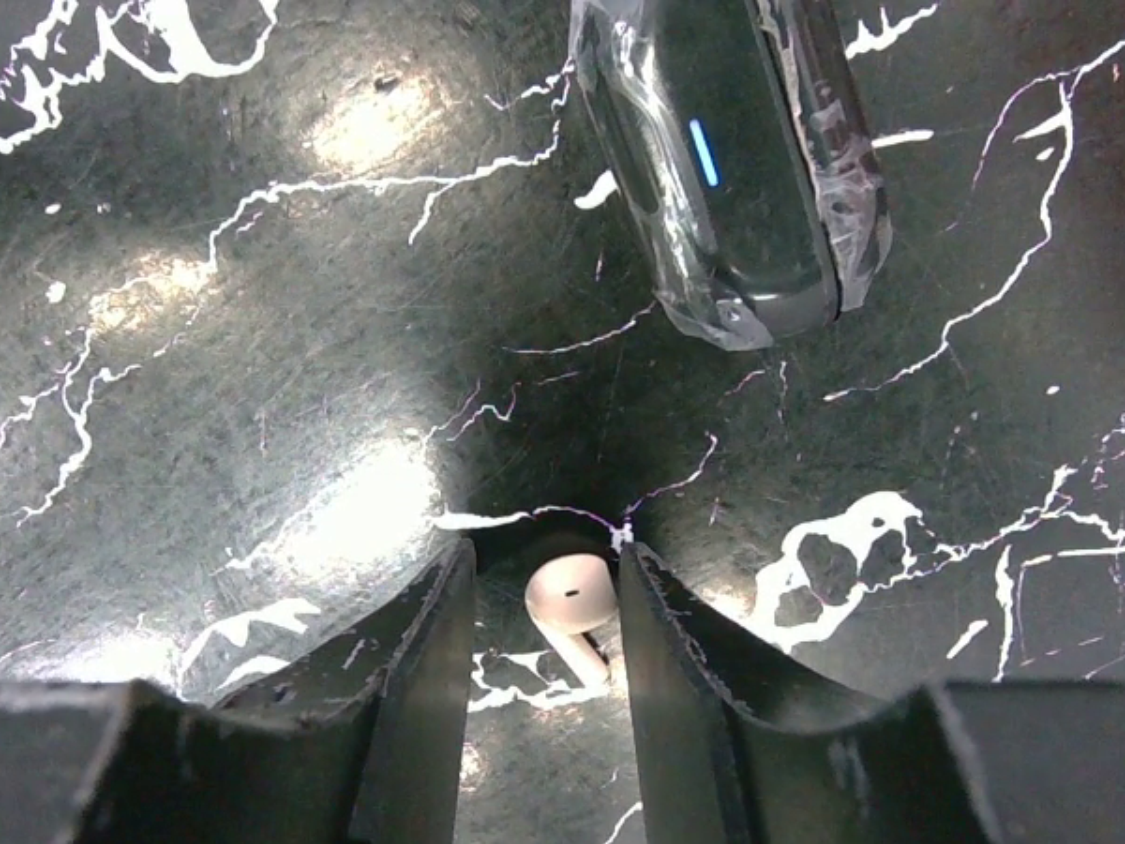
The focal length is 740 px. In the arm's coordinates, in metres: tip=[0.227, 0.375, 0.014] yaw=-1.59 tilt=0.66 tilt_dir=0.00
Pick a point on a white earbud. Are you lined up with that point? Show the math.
White earbud: pixel (569, 595)
Spot straight below the gripper: (544, 549)
Gap right in the image ≈ 0.005 m
Gap up in the image ≈ -0.009 m
Image right, in the arm's axes = (cos(yaw), sin(yaw)) = (cos(-1.59), sin(-1.59)) = (-0.019, -1.000)
Image up, in the arm's axes = (-sin(yaw), cos(yaw)) = (1.000, -0.019)
Move = gap right × image right + gap up × image up = 0.005 × (-0.019, -1.000) + (-0.009) × (1.000, -0.019) = (-0.009, -0.005) m
New position = tip + move = (0.227, 0.375) + (-0.009, -0.005) = (0.218, 0.370) m
Distance to move = √((-0.009)² + (-0.005)²) = 0.010 m
Lined up (within 0.02 m)? 0.010 < 0.02, so yes
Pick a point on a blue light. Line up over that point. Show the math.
Blue light: pixel (698, 130)
Spot straight below the gripper: (544, 549)
Gap right in the image ≈ 0.025 m
Gap up in the image ≈ 0.075 m
Image right, in the arm's axes = (cos(yaw), sin(yaw)) = (cos(-1.59), sin(-1.59)) = (-0.019, -1.000)
Image up, in the arm's axes = (-sin(yaw), cos(yaw)) = (1.000, -0.019)
Move = gap right × image right + gap up × image up = 0.025 × (-0.019, -1.000) + 0.075 × (1.000, -0.019) = (0.075, -0.026) m
New position = tip + move = (0.227, 0.375) + (0.075, -0.026) = (0.302, 0.349) m
Distance to move = √(0.075² + (-0.026)²) = 0.079 m
Already lined up (within 0.02 m)? 0.079 ≥ 0.02, so no
